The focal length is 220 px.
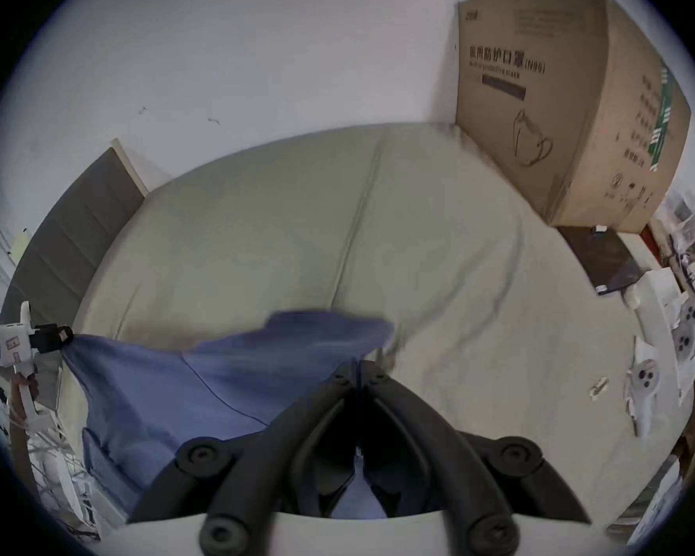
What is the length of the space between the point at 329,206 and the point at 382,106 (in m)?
0.55

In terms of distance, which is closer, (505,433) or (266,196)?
(505,433)

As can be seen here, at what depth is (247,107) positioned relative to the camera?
617 mm

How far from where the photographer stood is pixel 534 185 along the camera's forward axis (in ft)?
1.10

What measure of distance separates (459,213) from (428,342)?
0.792 feet

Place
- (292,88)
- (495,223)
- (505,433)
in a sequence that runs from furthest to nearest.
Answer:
(292,88) > (495,223) > (505,433)

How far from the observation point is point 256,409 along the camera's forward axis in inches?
7.79

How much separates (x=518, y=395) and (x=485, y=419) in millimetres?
51

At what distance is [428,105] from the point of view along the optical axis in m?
0.62

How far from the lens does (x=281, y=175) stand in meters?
0.52

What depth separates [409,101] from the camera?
0.61m

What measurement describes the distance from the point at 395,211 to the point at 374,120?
1.828 feet

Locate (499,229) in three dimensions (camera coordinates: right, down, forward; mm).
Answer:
(261, -82, 320)

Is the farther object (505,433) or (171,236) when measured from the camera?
(171,236)

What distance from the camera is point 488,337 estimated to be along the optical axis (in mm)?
230

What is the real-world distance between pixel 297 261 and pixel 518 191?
1.609 ft

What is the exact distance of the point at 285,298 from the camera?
307 mm

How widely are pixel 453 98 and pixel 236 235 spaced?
2.800ft

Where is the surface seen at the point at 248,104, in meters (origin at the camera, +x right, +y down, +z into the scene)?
(-0.373, -0.634, 0.608)

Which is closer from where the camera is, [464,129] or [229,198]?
[229,198]

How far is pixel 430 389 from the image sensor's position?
0.21 meters

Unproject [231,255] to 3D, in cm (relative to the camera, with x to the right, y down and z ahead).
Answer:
(-21.4, -4.0, 37.8)

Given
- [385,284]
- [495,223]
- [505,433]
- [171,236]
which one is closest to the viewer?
[505,433]
